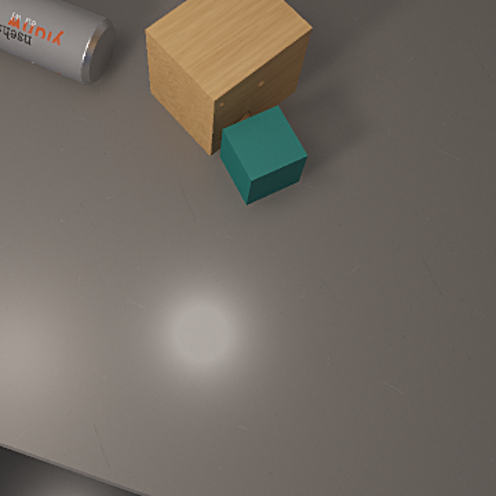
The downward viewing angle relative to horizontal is 70°.
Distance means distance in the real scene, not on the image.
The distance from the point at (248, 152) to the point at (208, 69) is 6.5 centimeters.
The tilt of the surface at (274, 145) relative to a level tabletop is 0°.
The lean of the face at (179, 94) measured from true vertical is 0°.
